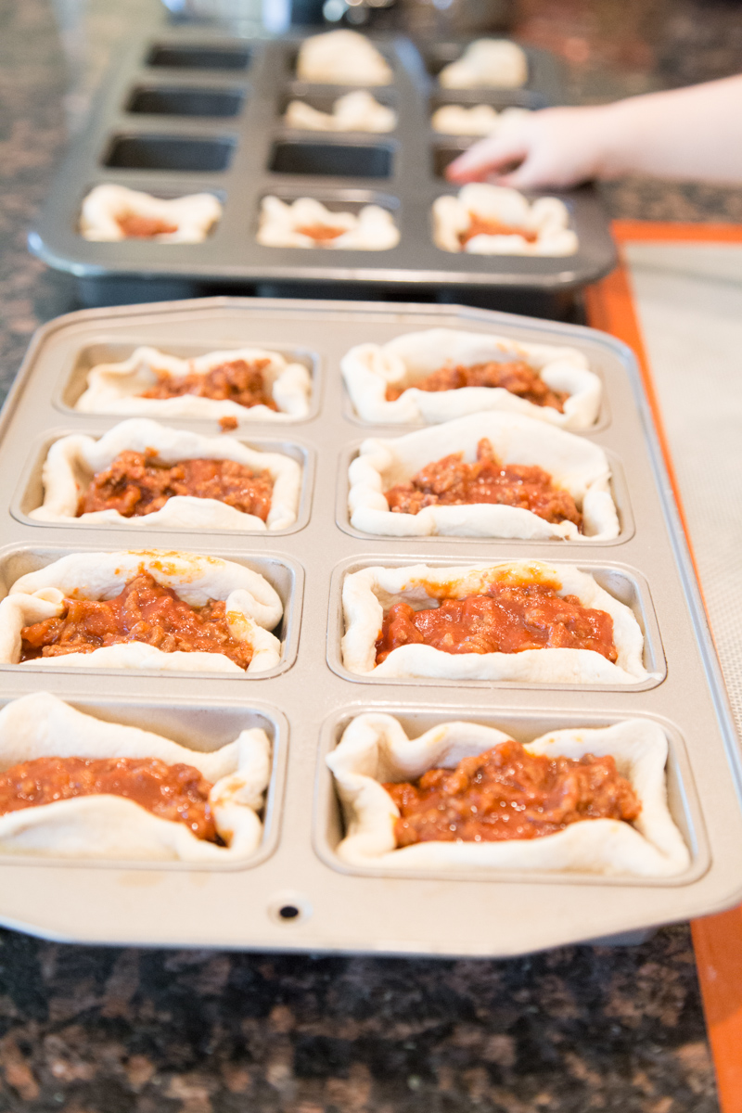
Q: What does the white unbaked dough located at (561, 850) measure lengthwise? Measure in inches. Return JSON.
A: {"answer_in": 4.0}
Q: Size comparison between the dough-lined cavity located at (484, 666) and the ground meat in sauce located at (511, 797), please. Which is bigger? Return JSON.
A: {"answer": "dough-lined cavity"}
